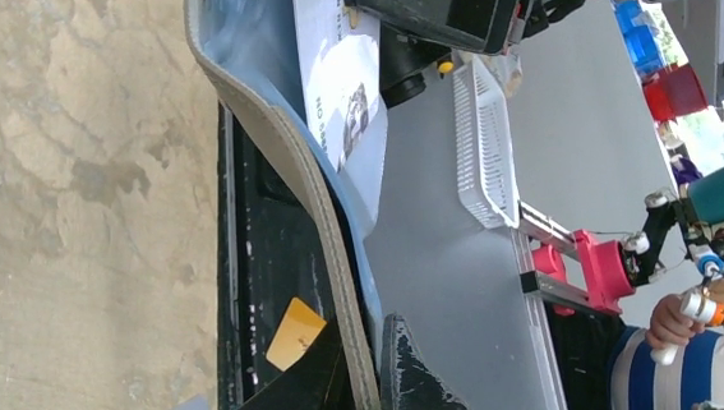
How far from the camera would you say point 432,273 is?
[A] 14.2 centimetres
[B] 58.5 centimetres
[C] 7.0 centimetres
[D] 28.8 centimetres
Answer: B
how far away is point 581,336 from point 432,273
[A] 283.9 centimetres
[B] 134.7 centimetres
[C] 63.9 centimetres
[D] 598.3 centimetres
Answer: C
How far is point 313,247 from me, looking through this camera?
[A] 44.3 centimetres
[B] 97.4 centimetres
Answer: A
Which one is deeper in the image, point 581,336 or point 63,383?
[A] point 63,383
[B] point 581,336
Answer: B
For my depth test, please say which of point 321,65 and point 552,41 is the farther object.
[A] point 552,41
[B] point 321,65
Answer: A
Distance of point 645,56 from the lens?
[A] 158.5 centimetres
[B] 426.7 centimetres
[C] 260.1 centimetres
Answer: C
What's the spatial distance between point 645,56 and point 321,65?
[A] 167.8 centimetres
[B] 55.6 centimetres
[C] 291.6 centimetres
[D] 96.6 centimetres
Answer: C
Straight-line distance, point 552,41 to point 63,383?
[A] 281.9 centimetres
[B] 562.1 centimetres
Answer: A
